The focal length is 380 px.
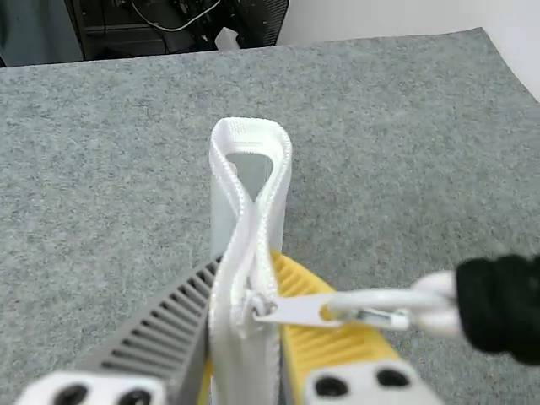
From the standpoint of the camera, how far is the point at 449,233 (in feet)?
1.37

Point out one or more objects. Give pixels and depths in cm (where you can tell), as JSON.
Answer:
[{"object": "grey worktop", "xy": [405, 126], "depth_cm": 48.4}, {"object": "slider", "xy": [254, 308], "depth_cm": 10.3}, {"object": "black sleeve", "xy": [499, 308]}]

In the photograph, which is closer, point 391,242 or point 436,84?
point 391,242

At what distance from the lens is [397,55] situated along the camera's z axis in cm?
55.3

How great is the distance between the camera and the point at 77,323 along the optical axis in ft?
0.92

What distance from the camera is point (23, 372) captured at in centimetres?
25.9

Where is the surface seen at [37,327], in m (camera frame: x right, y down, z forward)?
(-0.167, 0.089, 0.274)

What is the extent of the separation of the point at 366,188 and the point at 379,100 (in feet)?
0.47

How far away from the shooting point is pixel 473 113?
1.753ft

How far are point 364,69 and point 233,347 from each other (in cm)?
48.8

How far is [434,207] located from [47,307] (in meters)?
0.39

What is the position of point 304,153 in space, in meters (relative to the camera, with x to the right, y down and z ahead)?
(0.037, -0.055, 0.418)

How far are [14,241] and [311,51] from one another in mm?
402

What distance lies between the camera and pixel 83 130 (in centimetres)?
36.0

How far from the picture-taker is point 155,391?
7.3cm

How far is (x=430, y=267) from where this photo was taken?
0.39m

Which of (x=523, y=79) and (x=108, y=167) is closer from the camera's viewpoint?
(x=108, y=167)

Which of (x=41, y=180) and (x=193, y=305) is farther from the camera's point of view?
(x=41, y=180)
